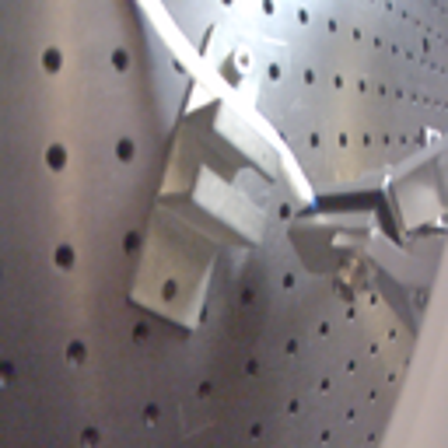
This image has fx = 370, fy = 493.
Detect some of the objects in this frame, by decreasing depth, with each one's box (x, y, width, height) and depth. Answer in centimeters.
- silver metal screw: [231, 46, 25, 34], 14.4 cm
- metal bracket: [130, 28, 150, 301], 10.9 cm

